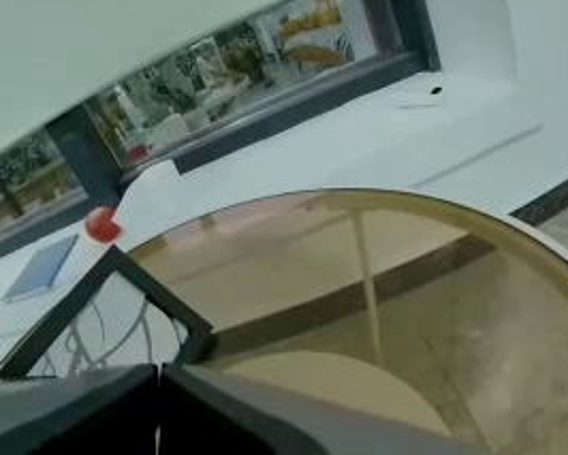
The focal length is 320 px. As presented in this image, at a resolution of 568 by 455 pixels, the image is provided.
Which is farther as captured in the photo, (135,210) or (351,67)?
(351,67)

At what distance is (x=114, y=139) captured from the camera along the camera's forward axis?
80.3 centimetres

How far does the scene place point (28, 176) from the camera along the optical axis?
80.2 centimetres

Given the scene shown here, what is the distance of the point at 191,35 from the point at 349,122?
0.381 m

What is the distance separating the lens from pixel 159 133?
1.029m

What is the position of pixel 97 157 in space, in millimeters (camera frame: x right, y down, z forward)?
(-444, -175, 683)

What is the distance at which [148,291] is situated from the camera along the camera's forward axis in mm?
245

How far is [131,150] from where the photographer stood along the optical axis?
0.895 metres

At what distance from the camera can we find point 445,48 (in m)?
0.730

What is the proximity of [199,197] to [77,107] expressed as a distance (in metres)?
0.380

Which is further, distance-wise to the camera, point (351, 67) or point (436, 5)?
point (351, 67)

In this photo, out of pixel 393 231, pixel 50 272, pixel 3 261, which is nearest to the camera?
pixel 393 231

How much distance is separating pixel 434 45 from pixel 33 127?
0.969 metres

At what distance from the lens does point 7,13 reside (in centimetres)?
41.3

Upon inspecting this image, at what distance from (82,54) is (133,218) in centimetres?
36.1

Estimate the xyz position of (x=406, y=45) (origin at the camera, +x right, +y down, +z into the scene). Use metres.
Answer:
(0.351, -0.467, 0.828)

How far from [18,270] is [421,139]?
3.171 ft

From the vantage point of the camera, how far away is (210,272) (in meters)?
0.427

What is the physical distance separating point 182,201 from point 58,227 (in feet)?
1.521

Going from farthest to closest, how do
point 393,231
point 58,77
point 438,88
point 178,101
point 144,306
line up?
point 178,101 → point 438,88 → point 58,77 → point 393,231 → point 144,306

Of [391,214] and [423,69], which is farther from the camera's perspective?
[423,69]

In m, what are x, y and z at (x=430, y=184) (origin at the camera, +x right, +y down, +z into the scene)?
(0.286, -0.079, 0.649)

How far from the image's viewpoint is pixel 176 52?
58.8cm
